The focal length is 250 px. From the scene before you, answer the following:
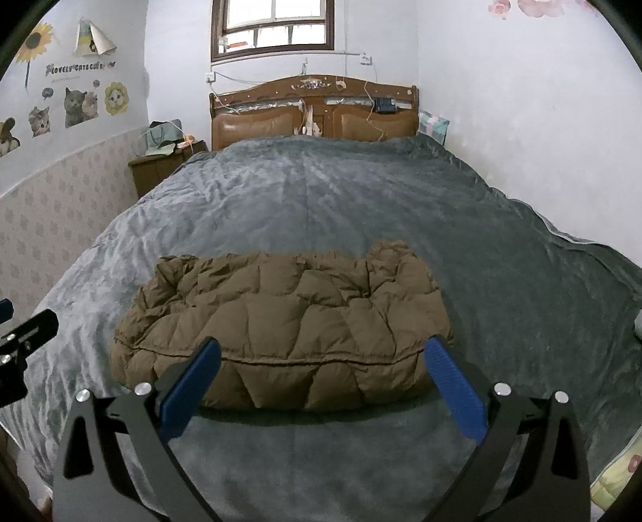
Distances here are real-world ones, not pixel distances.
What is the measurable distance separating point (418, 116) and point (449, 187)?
3.683 ft

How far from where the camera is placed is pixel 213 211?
766 mm

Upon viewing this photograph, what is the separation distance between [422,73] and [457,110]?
2.162 ft

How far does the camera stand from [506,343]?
35.3 cm

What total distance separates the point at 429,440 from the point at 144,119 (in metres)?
2.736

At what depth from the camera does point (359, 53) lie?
152.3 centimetres

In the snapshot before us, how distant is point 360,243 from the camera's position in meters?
0.633

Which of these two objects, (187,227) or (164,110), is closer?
(187,227)

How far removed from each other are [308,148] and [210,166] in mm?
626

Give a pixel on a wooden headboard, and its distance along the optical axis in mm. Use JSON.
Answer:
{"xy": [313, 116], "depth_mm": 1751}

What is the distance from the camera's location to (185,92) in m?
1.593

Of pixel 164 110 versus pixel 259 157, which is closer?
pixel 259 157

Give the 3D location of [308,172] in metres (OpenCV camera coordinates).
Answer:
(-0.056, -0.398, 1.077)

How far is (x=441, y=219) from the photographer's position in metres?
0.743

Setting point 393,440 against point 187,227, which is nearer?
point 393,440

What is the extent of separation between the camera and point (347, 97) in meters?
1.714

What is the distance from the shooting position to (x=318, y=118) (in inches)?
69.21

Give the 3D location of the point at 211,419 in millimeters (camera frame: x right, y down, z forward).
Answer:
(-146, 210, 258)
